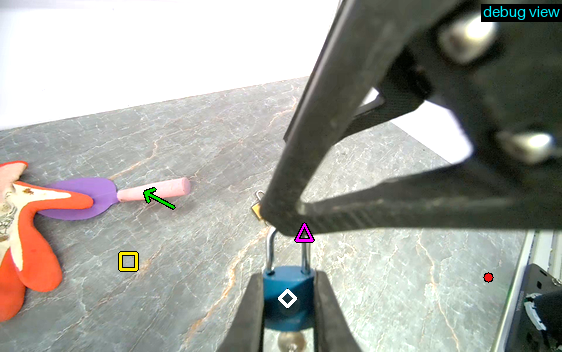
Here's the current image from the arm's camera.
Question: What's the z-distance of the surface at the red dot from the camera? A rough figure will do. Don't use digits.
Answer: thirty-three centimetres

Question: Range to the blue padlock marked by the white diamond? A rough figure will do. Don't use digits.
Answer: eight centimetres

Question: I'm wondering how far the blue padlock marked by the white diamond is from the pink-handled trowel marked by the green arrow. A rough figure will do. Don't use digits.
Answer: thirty-one centimetres

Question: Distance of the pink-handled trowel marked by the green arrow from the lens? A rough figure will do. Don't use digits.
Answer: thirty centimetres

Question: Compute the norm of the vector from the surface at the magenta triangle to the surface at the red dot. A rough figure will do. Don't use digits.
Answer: forty-five centimetres

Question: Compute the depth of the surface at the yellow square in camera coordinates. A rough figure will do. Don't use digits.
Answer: twenty-six centimetres

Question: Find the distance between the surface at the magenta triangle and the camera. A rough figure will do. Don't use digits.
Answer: seven centimetres

